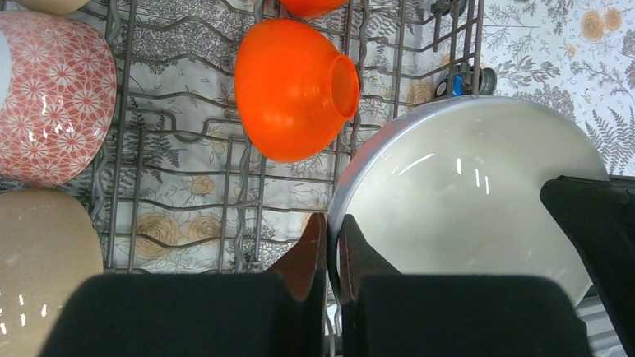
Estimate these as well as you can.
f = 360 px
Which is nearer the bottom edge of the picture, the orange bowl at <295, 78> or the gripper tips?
the gripper tips
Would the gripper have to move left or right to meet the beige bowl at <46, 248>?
left
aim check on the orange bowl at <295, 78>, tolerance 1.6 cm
no
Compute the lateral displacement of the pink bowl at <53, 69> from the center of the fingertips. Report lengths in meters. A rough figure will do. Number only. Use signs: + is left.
+0.16
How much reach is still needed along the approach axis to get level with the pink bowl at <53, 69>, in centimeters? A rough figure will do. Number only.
9
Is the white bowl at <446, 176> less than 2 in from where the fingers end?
no
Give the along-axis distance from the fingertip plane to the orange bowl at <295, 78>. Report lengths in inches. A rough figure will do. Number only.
5
